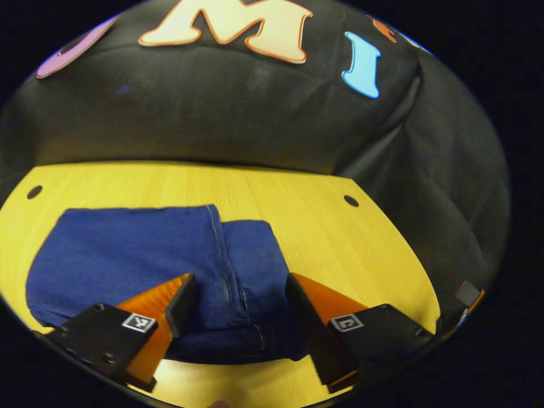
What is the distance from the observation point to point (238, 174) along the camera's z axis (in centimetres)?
40.7

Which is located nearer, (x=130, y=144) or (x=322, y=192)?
(x=130, y=144)

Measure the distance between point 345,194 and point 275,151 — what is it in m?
0.243

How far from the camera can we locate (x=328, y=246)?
301mm

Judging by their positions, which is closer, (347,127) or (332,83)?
(332,83)

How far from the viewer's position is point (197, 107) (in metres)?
0.283

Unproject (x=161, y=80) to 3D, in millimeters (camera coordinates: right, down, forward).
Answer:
(-181, -258, 206)

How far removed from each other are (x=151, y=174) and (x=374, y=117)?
0.633 metres

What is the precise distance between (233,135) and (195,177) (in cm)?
13.3

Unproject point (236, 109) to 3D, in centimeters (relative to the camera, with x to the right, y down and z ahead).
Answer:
(-6.4, -21.7, 31.3)

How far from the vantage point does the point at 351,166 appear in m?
0.565

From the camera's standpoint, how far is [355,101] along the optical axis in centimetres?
37.1

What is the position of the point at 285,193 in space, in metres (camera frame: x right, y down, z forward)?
(0.030, -0.026, 0.396)

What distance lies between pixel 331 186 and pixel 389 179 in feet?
1.213

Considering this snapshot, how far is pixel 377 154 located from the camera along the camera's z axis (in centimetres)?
56.9

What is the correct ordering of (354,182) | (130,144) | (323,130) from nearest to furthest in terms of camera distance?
(130,144) → (323,130) → (354,182)

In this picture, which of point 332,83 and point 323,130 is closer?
point 332,83

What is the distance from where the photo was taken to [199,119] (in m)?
0.304

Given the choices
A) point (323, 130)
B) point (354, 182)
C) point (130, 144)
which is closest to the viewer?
point (130, 144)

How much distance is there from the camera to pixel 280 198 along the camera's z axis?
37.8 centimetres

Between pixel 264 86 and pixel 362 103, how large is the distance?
0.286m

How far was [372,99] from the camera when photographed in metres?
0.376

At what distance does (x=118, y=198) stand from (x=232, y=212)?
220mm
